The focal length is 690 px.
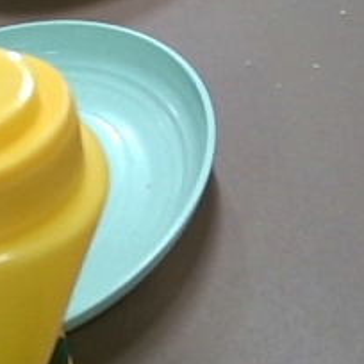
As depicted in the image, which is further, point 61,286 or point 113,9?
point 113,9

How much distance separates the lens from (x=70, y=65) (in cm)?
35.2

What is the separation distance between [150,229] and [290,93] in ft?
0.348

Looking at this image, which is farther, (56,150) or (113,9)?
(113,9)

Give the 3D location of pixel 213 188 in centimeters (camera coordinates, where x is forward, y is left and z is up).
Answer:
(29.7, -1.2, -0.2)

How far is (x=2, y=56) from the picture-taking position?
100 millimetres

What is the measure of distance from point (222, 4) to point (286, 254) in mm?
179

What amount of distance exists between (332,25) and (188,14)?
7.9 centimetres

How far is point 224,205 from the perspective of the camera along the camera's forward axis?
290mm

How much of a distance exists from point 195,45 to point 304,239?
0.462 feet

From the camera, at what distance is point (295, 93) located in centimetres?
33.2

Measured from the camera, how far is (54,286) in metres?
0.107

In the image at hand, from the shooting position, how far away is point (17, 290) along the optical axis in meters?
0.102

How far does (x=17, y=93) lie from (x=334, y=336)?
177 mm

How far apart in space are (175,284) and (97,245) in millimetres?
34

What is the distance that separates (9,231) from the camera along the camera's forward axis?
97 millimetres

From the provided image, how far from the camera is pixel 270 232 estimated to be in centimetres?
27.7

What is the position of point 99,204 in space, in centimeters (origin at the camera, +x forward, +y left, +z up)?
(10.7, 1.3, -0.3)

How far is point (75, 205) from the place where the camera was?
10.3 cm

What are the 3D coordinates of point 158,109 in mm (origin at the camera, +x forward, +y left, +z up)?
(320, 12, 34)
